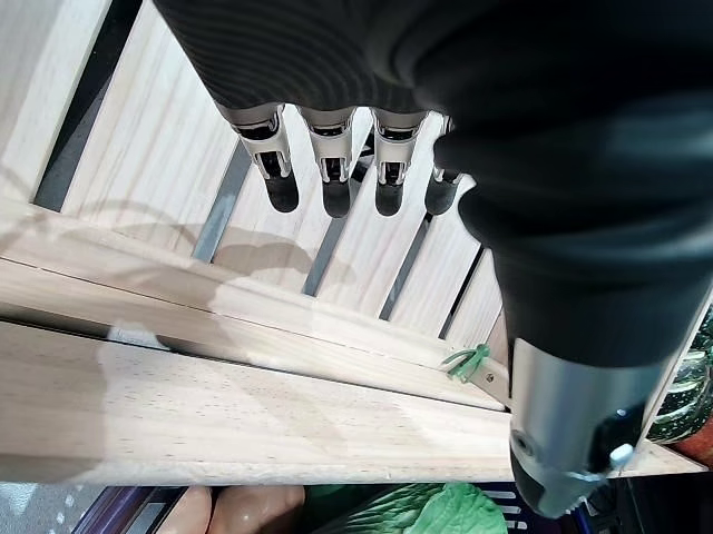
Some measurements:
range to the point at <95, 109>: 184 mm
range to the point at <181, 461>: 92 mm
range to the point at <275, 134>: 132 mm
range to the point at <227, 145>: 216 mm
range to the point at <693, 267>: 46 mm
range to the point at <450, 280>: 321 mm
